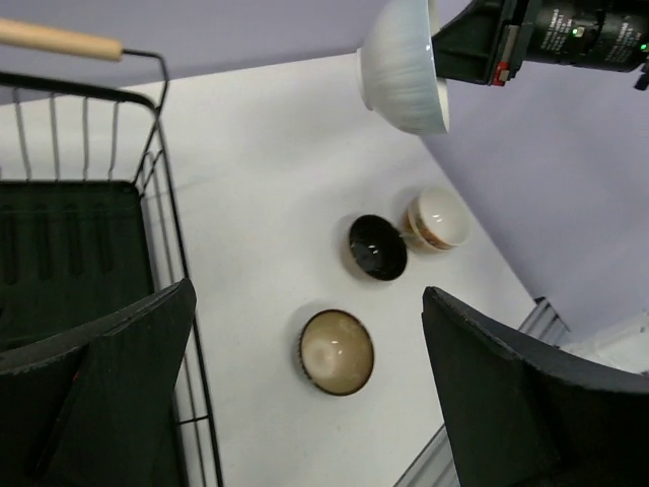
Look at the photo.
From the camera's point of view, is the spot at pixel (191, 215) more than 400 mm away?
yes
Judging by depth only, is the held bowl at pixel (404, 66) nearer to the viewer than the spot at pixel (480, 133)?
yes
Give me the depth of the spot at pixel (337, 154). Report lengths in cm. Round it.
around 75 cm
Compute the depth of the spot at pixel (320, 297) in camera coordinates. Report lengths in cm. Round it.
around 61 cm
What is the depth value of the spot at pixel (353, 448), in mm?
around 537 mm
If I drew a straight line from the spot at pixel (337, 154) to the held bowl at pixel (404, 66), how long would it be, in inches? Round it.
around 18 in
